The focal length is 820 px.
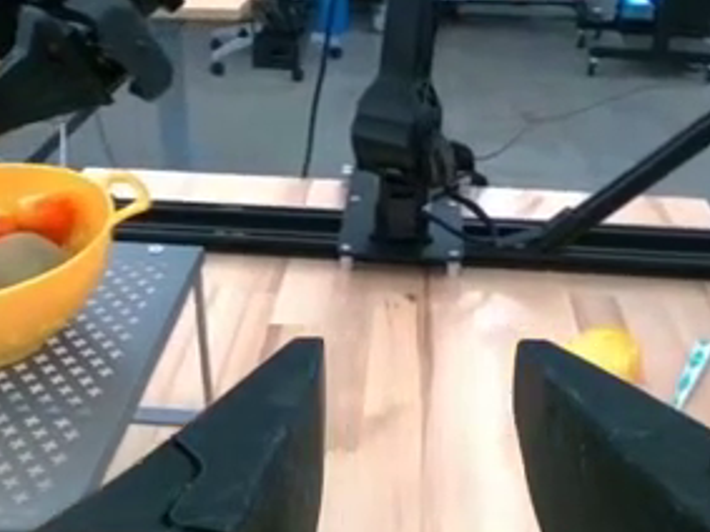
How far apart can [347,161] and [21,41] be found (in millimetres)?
2692

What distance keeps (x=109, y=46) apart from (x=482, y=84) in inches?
143.81

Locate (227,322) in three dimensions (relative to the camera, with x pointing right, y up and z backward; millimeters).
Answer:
(-117, -51, -744)

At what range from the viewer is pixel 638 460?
0.236 feet

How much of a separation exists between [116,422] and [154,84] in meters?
0.169

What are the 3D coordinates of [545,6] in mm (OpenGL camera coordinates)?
(1141, 1554, -4810)

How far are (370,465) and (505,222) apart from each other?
365 mm

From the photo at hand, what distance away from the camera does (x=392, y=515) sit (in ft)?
1.819

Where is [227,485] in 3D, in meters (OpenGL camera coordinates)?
(-0.010, -0.018, -0.067)

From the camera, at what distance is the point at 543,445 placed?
3.74 inches

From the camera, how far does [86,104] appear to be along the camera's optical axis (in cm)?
42.1

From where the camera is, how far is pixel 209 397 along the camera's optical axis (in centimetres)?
61.6

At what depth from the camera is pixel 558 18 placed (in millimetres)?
4895

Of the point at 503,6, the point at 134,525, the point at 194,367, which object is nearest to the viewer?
the point at 134,525

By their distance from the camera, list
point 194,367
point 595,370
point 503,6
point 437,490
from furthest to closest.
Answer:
point 503,6 → point 194,367 → point 437,490 → point 595,370

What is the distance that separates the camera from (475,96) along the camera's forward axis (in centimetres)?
373.6

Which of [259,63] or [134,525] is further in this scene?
[259,63]

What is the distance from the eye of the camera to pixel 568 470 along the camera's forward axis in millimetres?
87

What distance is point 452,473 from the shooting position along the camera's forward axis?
23.20 inches

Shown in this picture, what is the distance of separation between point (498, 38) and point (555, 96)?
931 mm

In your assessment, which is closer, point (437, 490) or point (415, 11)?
point (437, 490)

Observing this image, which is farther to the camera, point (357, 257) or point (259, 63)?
point (259, 63)

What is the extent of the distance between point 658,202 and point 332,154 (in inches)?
88.05
